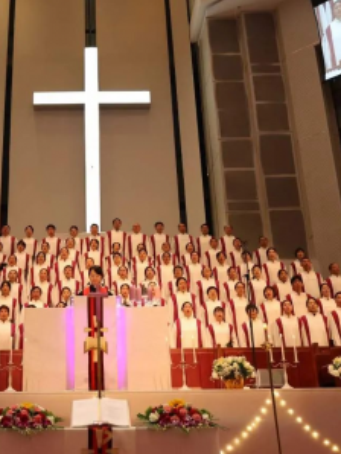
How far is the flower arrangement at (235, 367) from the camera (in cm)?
541.4
